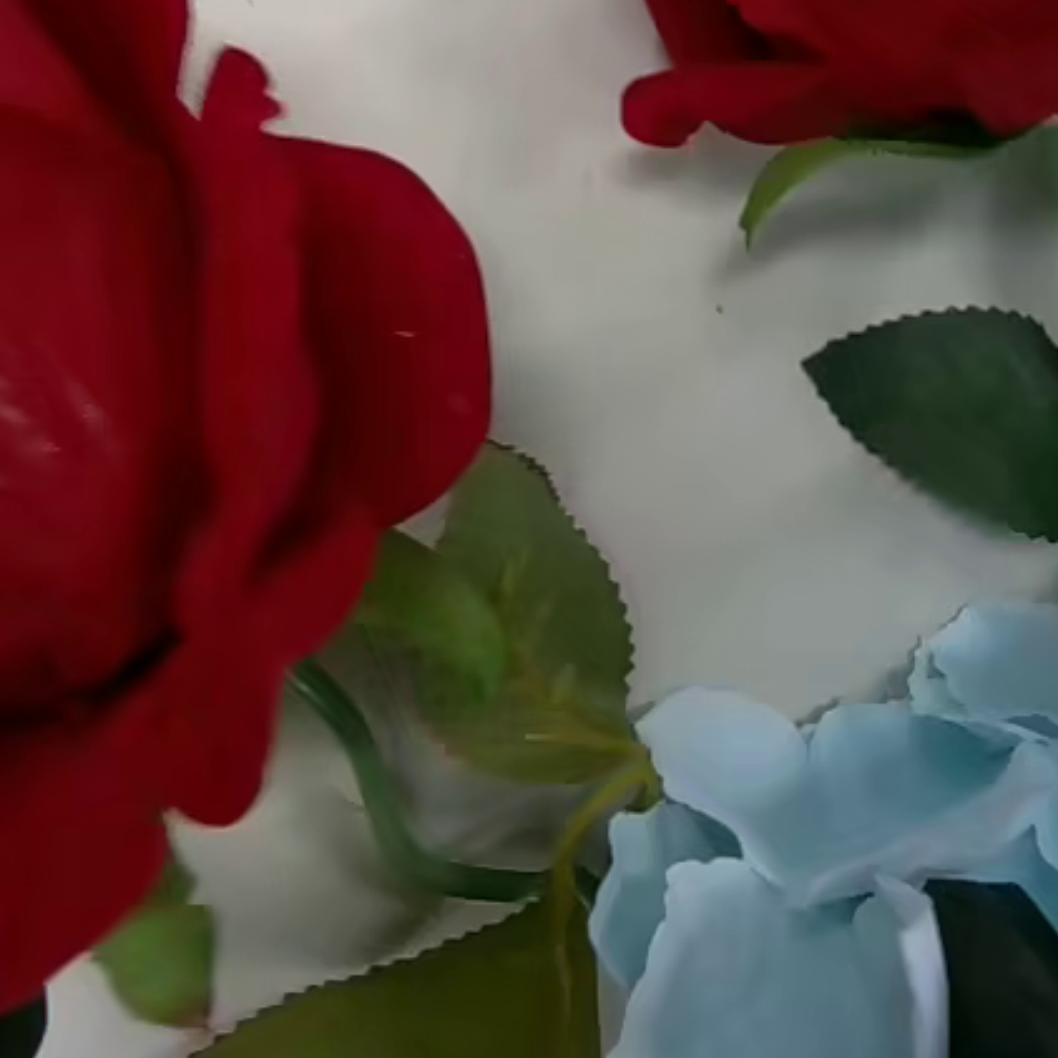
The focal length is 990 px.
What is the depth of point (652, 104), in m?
0.117
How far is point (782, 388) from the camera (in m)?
0.146
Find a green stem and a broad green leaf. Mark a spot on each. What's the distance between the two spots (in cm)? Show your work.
Green stem: at (385, 815), depth ≈ 13.8 cm
Broad green leaf: at (1001, 418), depth ≈ 15.1 cm
Gap in the image plane ≈ 10.9 cm
Depth gap = 15.1 − 13.8 = 1.3 cm
Distance = √(gap in the image plane² + depth gap²) = √(10.9² + 1.3²) = 11.0 cm
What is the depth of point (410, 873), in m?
0.139
